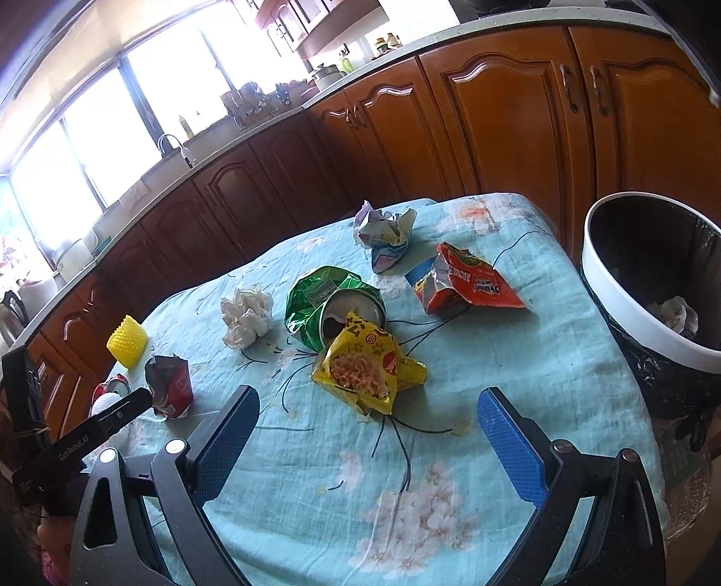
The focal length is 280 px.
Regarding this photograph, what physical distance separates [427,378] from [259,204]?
1401 mm

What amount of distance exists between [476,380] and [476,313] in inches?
2.07

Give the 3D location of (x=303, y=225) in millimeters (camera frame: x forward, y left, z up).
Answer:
(1466, 347, 462)

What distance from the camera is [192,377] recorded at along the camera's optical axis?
0.296 m

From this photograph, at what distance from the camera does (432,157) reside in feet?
2.744

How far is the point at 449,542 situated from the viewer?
0.095m

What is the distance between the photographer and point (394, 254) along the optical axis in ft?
0.887

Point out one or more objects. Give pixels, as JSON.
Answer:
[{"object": "blown-out kitchen windows", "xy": [135, 116]}]

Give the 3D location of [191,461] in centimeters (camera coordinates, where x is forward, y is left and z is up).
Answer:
(6.1, 5.1, -4.4)

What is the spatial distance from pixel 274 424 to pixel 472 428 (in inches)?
5.77

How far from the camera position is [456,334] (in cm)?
18.4

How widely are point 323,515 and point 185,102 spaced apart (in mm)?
2195

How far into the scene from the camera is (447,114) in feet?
2.131

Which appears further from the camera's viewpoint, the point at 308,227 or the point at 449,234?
the point at 308,227

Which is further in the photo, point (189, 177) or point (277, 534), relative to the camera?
point (189, 177)

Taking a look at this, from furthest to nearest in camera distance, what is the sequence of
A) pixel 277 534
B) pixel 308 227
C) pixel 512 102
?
1. pixel 308 227
2. pixel 512 102
3. pixel 277 534

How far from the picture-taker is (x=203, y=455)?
0.065 m

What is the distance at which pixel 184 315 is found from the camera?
45.1 centimetres
